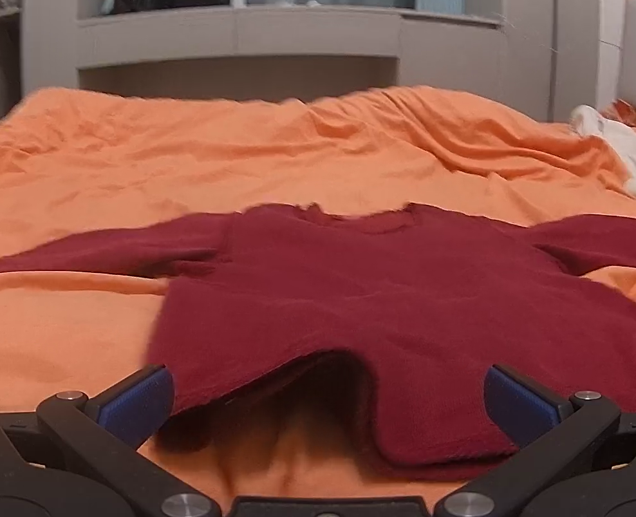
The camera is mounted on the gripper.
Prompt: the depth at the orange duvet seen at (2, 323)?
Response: The range from the camera to the orange duvet seen at (2, 323) is 232 mm.

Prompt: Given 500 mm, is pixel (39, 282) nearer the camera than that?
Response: Yes

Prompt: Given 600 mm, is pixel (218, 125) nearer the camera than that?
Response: No

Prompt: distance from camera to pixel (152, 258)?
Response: From where the picture was taken, pixel (152, 258) is about 495 mm away.

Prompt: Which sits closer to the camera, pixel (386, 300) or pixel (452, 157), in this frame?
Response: Measured from the camera, the closer of pixel (386, 300) and pixel (452, 157) is pixel (386, 300).

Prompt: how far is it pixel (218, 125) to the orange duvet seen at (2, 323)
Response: As the crow flies, pixel (218, 125) to the orange duvet seen at (2, 323) is 951 mm.

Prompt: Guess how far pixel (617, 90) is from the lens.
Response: Relative to the camera, pixel (617, 90) sits at a depth of 1457 mm.

